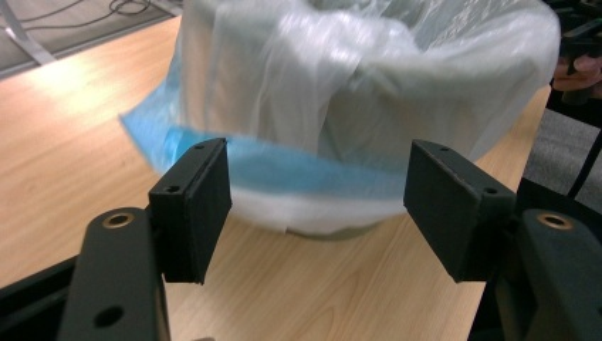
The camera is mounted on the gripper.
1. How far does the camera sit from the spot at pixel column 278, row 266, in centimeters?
27.5 centimeters
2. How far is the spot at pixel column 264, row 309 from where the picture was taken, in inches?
9.9 inches
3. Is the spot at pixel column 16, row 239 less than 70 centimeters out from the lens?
yes
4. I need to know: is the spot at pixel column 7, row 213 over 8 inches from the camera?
yes
